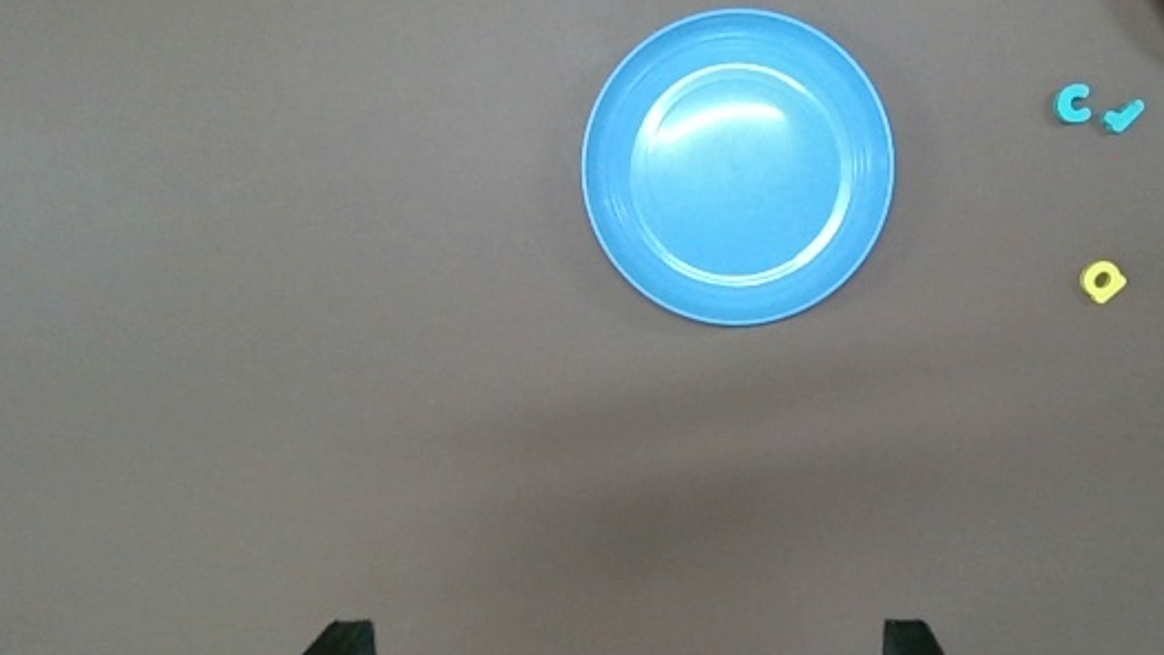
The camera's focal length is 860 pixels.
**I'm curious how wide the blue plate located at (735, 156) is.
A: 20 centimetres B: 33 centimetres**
A: 20 centimetres

